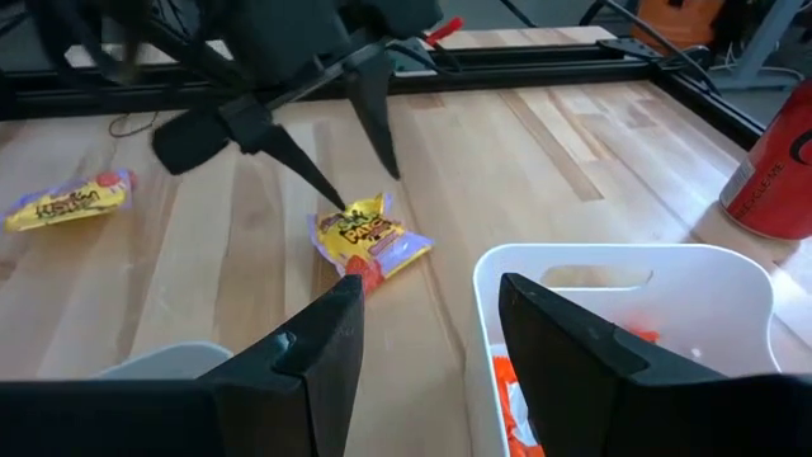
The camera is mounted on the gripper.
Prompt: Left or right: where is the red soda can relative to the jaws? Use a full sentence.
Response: In the photo, the red soda can is found to the right of the gripper.

